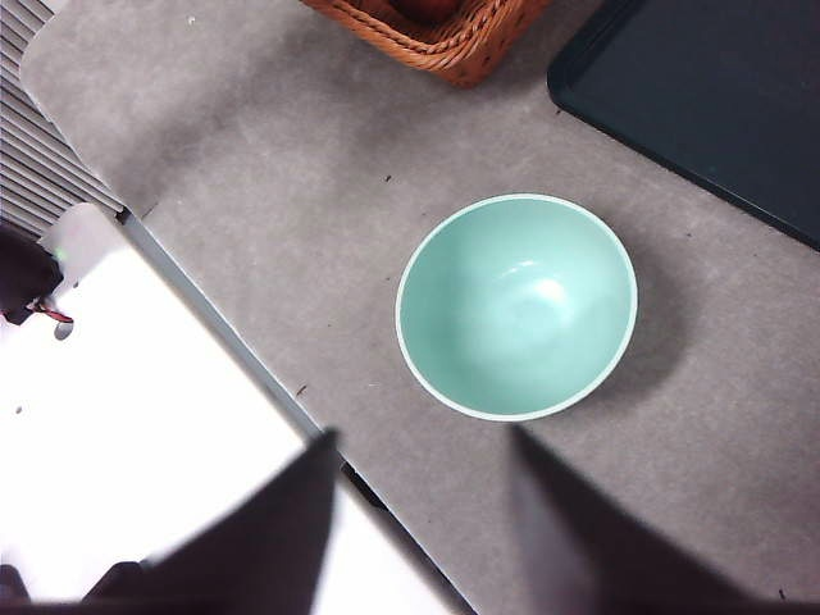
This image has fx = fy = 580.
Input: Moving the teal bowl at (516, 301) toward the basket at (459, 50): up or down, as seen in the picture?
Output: up
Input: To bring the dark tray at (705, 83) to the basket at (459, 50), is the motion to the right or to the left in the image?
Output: left
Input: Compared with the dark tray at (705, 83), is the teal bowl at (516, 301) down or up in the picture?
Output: down
